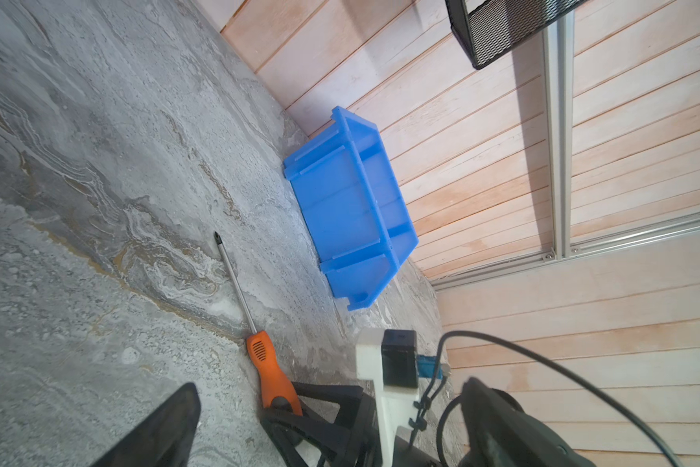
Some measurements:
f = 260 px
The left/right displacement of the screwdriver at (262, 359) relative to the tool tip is 0.060 metres to the left.
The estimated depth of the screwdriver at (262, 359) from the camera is 0.239 metres.
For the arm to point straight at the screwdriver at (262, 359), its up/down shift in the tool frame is 0.107 metres down.
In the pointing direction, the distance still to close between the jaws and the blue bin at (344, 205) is 0.268 metres.
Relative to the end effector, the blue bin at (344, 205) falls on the right.
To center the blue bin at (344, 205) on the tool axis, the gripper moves 0.021 metres to the right and 0.026 metres down.
